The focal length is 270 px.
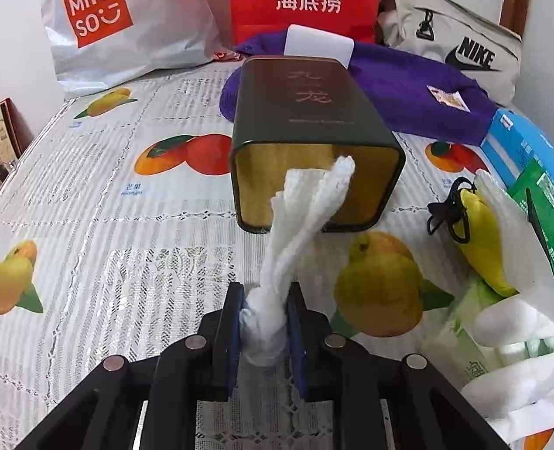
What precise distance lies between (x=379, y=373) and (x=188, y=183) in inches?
6.19

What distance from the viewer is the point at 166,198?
0.540ft

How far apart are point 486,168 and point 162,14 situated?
397mm

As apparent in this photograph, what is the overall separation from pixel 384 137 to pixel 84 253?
17.9 centimetres

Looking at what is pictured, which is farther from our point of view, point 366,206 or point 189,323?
point 366,206

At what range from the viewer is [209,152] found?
19.4 centimetres

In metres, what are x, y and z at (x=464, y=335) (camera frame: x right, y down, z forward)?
(0.078, 0.045, 0.083)

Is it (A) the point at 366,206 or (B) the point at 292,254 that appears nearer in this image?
(B) the point at 292,254

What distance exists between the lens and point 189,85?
0.28 m

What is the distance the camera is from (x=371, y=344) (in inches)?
4.41

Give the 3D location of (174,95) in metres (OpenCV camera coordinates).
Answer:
(-0.113, -0.146, 0.259)

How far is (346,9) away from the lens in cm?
29.3

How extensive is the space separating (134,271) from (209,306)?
4.8 cm

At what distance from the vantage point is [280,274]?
10.1 centimetres

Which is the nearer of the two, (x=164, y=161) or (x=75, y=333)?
(x=75, y=333)

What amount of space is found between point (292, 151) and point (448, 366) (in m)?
0.12

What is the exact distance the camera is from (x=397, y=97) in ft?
0.66

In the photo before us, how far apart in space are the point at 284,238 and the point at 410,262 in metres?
0.09

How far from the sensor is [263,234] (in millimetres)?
151

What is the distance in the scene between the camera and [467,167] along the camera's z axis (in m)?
0.20

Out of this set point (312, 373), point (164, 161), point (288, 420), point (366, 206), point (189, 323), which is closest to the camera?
point (312, 373)

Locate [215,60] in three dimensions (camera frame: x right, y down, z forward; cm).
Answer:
(-8.7, -24.2, 33.2)

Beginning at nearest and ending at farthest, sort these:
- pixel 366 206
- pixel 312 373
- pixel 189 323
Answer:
1. pixel 312 373
2. pixel 189 323
3. pixel 366 206
